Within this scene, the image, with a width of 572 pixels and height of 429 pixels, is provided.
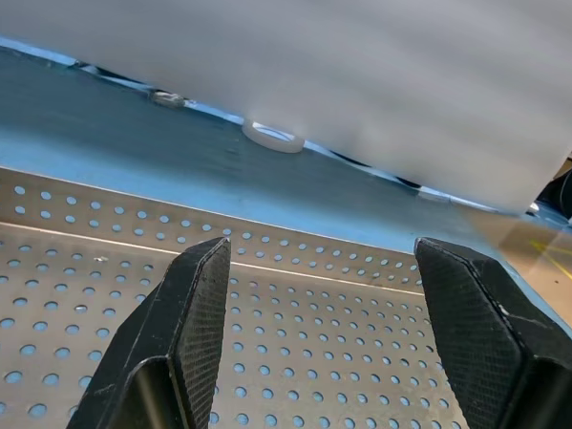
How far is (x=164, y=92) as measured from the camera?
1.819 ft

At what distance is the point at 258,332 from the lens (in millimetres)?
246

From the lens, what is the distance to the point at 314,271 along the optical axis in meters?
0.320

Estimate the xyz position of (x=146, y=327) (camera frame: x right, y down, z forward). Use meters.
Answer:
(-0.024, 0.020, 0.064)

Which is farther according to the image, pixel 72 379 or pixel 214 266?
pixel 72 379

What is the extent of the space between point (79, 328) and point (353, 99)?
1.542 ft

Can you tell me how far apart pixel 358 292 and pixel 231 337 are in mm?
133

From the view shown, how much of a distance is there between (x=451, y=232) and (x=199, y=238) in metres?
0.370

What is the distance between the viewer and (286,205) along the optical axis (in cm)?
40.8

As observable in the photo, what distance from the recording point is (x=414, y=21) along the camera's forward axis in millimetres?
495

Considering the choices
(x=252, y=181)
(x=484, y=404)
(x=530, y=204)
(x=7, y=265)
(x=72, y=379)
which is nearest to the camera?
(x=484, y=404)

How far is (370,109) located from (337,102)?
0.163 ft

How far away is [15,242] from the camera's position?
233mm

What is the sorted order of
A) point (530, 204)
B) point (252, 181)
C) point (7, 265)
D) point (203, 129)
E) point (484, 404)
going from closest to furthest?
point (484, 404) < point (7, 265) < point (252, 181) < point (203, 129) < point (530, 204)

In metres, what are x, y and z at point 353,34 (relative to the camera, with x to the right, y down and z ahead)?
(0.090, -0.240, 0.503)

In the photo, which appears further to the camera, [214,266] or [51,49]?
[51,49]

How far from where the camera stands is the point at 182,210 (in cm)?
27.5

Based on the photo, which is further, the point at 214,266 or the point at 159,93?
the point at 159,93

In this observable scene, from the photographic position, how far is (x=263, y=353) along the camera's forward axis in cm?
23.0

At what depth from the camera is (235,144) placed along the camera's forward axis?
51.5 cm

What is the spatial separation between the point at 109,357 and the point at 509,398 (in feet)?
0.220

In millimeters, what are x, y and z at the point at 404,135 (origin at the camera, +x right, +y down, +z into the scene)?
(180, -121, 580)

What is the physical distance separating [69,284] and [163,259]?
6.6cm
